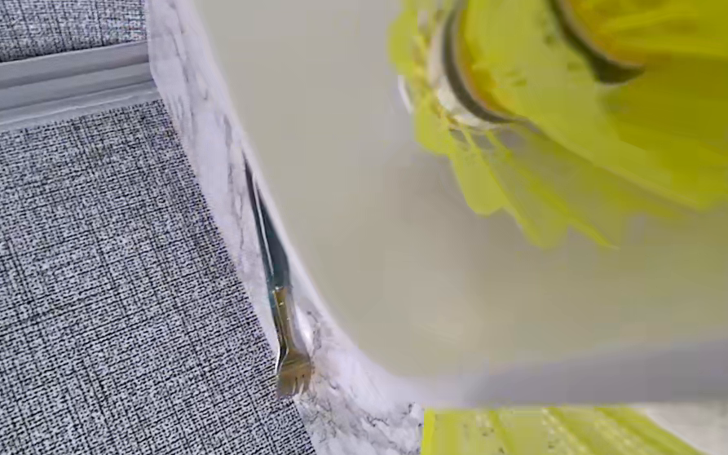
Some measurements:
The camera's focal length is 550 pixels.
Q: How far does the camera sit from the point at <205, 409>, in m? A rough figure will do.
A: ~0.54 metres
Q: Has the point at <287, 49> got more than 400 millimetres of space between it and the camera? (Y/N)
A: N
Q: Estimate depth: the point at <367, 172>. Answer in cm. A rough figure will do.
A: ~14 centimetres
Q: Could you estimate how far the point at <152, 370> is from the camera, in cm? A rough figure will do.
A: ~54 centimetres
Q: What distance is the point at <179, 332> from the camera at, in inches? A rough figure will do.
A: ~22 inches
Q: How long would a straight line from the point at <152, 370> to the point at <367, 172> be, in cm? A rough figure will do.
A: ~46 centimetres
